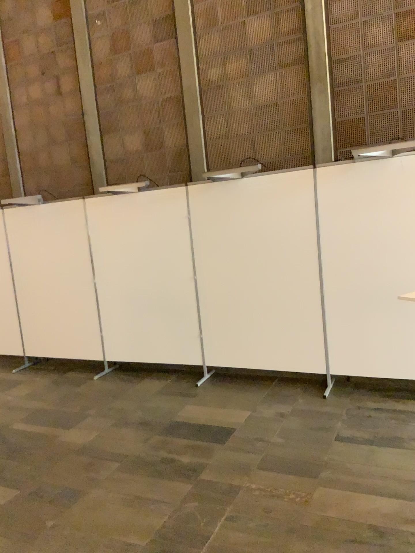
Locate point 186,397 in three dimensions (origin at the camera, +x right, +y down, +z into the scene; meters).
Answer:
(-0.19, 1.15, 4.19)

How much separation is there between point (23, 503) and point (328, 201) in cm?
310

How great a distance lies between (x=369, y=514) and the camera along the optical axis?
242 cm

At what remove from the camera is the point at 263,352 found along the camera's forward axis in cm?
433

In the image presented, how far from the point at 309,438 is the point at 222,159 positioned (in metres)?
2.64

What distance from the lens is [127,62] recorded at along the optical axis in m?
4.74

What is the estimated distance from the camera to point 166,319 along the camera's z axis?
473 centimetres

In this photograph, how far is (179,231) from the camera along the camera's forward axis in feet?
14.8

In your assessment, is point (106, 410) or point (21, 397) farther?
point (21, 397)

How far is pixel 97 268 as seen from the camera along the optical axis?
16.3 ft

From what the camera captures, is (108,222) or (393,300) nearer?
(393,300)

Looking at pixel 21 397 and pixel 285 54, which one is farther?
pixel 21 397

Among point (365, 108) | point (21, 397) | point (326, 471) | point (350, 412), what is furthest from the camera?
point (21, 397)

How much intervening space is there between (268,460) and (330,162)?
2458mm

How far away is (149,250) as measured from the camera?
4688mm

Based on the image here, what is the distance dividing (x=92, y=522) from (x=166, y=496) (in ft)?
1.41

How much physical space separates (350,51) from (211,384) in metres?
3.19

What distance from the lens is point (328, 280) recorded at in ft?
13.0

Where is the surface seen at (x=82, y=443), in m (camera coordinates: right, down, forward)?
(-0.94, 1.30, 3.48)

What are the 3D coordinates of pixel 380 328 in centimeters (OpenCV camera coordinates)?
(145, 48, 384)

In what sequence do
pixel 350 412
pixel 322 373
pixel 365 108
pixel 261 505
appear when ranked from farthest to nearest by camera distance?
pixel 322 373 → pixel 365 108 → pixel 350 412 → pixel 261 505

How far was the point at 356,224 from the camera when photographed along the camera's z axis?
3.79 metres

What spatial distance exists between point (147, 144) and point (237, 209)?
4.25ft
